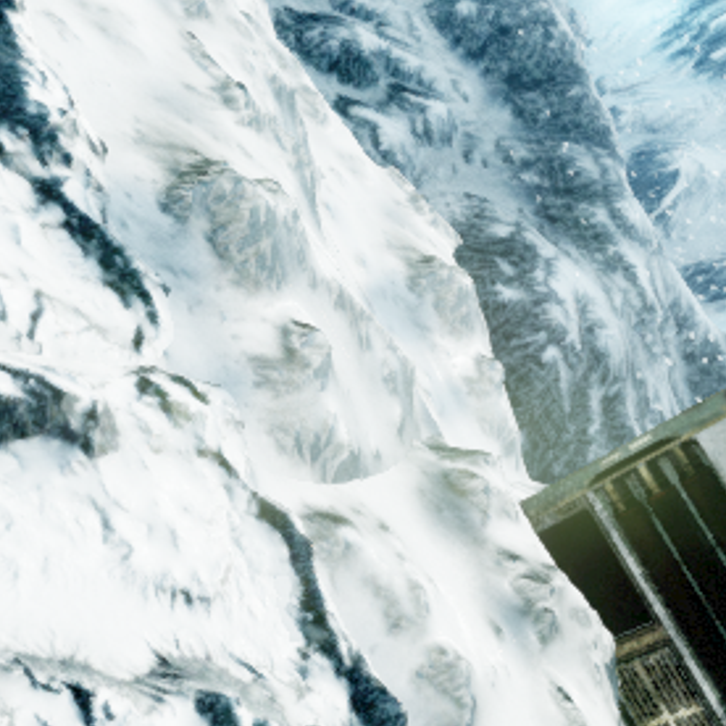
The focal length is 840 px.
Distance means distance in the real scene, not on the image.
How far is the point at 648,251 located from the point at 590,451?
535 cm

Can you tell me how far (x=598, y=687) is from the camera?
7.60 m

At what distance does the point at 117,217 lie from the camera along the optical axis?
608 centimetres

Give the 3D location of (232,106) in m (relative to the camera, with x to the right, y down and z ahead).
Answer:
(-1.28, -2.37, 8.44)

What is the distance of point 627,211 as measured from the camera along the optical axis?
16.2 m

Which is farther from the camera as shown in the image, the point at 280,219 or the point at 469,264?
the point at 469,264

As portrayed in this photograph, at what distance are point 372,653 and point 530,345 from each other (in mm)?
7579

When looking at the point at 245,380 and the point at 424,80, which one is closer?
the point at 245,380

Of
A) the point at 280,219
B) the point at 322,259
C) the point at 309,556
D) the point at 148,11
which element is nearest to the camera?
the point at 309,556

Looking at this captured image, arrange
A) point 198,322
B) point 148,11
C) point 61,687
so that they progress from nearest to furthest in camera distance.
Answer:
point 61,687 < point 198,322 < point 148,11

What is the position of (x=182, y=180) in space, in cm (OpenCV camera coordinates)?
(-142, -136, 670)

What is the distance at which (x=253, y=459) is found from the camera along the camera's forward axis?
18.8ft

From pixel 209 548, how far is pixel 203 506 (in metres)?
0.31

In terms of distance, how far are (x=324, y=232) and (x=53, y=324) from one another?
576 centimetres

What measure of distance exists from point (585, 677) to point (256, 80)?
7031mm

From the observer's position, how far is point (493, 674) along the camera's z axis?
6346 mm

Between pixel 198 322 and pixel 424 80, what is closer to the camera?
pixel 198 322

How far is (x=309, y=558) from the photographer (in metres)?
5.43

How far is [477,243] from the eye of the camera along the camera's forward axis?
13635 mm

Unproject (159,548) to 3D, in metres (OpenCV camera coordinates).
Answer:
(-1.09, 1.00, 4.30)

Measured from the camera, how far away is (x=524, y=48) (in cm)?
1735

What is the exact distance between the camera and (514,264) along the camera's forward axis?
518 inches

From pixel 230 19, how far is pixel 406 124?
5.04 m
